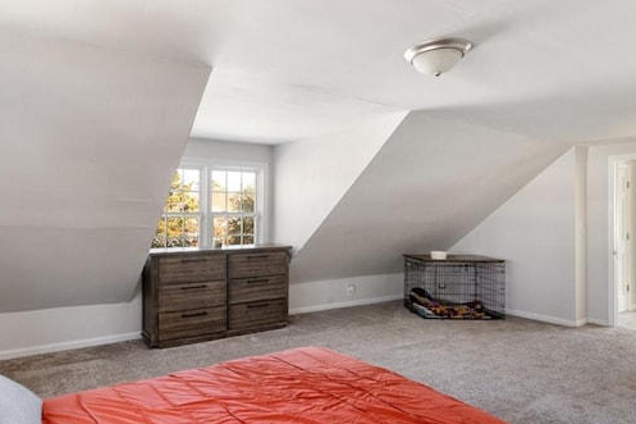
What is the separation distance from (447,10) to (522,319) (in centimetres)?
484

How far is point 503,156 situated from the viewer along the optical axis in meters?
5.07

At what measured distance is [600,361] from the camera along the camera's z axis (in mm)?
4034

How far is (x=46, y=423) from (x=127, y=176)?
77.3 inches

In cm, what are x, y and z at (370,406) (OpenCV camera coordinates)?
(22, 83, 176)

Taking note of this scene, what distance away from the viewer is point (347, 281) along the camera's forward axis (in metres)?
6.42

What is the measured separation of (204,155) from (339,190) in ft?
5.75

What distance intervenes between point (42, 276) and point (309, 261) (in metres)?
3.12

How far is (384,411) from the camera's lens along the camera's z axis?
1.72m

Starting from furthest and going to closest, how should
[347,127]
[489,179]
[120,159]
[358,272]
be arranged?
[358,272]
[489,179]
[347,127]
[120,159]

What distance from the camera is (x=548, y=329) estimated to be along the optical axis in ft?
16.9

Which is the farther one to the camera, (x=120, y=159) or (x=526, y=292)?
(x=526, y=292)

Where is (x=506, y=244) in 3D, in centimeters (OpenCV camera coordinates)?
(264, 46, 609)

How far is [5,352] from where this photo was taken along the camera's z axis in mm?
3741

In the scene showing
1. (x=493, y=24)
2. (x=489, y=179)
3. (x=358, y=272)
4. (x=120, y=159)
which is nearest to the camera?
(x=493, y=24)

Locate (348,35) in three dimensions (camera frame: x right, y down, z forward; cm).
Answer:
(16, -93, 227)

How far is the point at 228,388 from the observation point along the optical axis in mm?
1897

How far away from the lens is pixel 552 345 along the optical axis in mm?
4548

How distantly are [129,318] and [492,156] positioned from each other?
4.48 meters

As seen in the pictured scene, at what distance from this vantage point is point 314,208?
5.06 metres

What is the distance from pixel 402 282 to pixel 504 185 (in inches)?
89.2

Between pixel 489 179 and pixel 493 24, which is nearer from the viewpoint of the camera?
pixel 493 24

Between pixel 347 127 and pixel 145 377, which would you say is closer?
pixel 145 377
